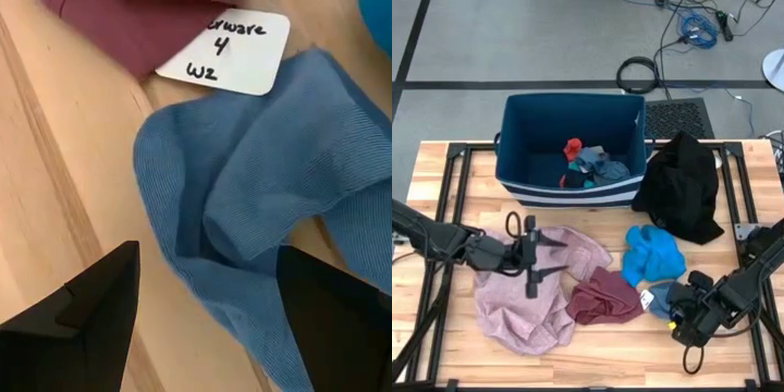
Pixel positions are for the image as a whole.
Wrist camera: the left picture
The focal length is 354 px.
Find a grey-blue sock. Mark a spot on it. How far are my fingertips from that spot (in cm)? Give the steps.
Where the fingertips would meet: pixel (212, 258), depth ≈ 10.9 cm
Grey-blue sock: pixel (296, 185), depth ≈ 12.3 cm
Forward = object depth - fingertip depth = 12.3 - 10.9 = 1.4 cm
Right of the fingertips ≈ 3.1 cm
Down from the fingertips ≈ -2.3 cm
Distance = √(forward² + right² + down²) = √(1.4² + 3.1² + (-2.3)²) = 4.1 cm
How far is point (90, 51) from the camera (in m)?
0.158
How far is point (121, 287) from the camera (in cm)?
7.9
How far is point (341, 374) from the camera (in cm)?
7.3
